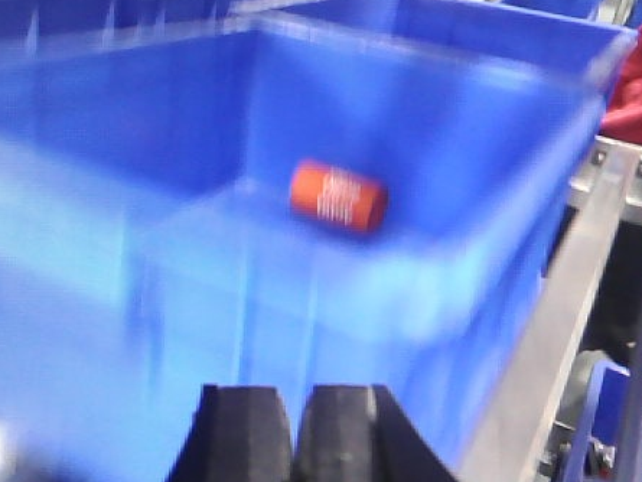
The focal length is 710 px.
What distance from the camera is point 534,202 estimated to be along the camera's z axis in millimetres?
332

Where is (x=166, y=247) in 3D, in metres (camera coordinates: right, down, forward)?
(-0.055, 0.002, 0.254)

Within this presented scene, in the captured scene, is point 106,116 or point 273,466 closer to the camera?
point 273,466

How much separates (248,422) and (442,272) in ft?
0.458

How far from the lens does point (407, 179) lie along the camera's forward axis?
622mm

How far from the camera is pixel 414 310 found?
22.9 centimetres

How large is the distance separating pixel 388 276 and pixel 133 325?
0.111 metres

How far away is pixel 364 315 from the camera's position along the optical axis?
0.234 metres

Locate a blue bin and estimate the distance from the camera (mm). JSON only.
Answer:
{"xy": [121, 253], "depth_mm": 257}

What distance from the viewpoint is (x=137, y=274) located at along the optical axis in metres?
0.262

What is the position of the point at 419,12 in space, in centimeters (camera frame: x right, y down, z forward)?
(12.9, -30.2, 95.4)

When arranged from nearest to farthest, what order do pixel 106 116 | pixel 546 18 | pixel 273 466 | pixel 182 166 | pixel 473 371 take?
pixel 273 466, pixel 473 371, pixel 106 116, pixel 182 166, pixel 546 18

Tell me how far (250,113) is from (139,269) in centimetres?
41.1

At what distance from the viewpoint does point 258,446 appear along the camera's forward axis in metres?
0.094

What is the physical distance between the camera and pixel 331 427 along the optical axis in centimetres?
10.0

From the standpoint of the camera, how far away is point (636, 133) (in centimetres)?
103.3

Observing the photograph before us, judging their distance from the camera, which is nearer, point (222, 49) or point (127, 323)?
point (127, 323)

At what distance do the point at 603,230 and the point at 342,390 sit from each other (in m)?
0.635
